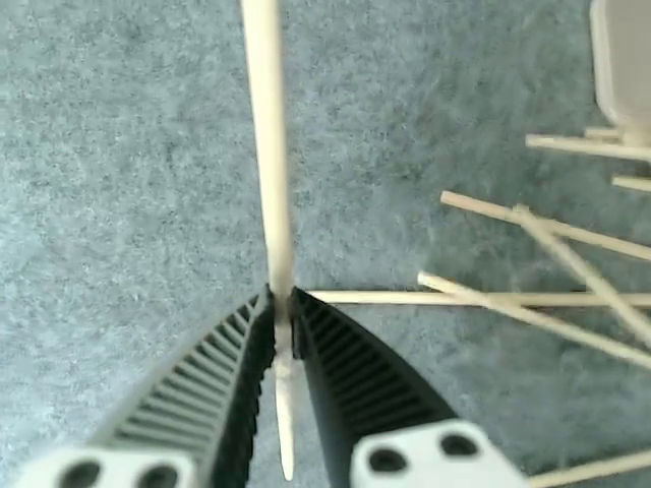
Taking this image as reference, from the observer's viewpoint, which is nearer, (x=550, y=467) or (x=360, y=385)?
(x=360, y=385)

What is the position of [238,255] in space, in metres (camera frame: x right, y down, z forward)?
(-0.045, 0.004, 0.236)

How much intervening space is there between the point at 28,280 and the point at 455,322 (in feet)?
0.739

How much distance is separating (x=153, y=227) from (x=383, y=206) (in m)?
0.120

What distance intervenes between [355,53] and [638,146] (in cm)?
13.9

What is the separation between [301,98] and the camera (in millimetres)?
231

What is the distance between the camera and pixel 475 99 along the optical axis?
0.220 m

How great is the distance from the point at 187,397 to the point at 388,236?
152 mm

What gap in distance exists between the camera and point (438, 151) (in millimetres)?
223

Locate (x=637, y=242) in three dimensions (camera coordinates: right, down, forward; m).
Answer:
(0.144, -0.002, 0.212)

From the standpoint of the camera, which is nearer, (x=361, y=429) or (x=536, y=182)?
(x=361, y=429)

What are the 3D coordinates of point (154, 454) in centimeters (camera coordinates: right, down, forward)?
(-2.7, 3.3, 7.4)

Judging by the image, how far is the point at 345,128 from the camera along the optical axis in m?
0.228

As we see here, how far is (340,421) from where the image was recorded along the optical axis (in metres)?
0.087

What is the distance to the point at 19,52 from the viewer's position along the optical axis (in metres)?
0.253

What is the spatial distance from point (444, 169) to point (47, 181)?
0.682ft

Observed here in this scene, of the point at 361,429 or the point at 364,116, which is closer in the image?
the point at 361,429

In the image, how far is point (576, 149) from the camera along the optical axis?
8.45 inches

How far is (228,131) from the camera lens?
235 mm

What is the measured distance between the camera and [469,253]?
8.74 inches

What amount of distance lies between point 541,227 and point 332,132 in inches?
4.34
